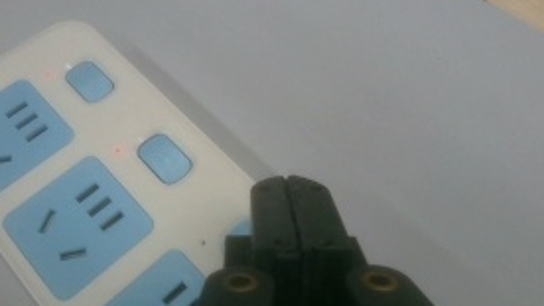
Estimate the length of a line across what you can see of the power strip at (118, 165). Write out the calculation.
Real size ~ 7.0 cm
Edges: (3, 253), (185, 115)
Size in the image = sqrt((185 - 3)**2 + (253 - 115)**2) = 228 px
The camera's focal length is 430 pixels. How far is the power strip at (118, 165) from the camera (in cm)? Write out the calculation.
Depth = focal length * real size / size in the image = 430 * 7.0 / 228 = 13.2 cm
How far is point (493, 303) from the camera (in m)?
0.15
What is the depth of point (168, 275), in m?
0.12
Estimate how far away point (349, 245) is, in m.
0.08
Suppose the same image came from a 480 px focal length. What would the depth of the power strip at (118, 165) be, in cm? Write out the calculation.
Depth = focal length * real size / size in the image = 480 * 7.0 / 228 = 14.7 cm
